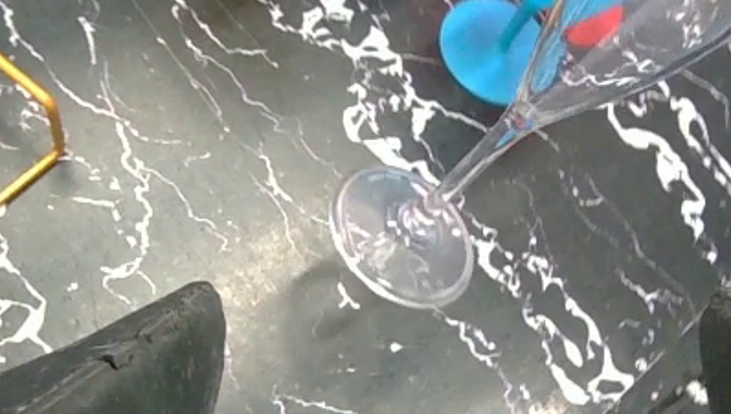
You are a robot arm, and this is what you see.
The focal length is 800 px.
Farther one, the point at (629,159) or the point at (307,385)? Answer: the point at (629,159)
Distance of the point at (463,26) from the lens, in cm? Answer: 47.9cm
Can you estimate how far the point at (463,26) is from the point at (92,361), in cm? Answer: 40.5cm
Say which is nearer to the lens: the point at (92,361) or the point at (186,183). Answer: the point at (92,361)
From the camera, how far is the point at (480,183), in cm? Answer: 44.6cm
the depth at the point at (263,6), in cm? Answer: 45.3cm
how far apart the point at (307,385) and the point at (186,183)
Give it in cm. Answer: 11.6cm
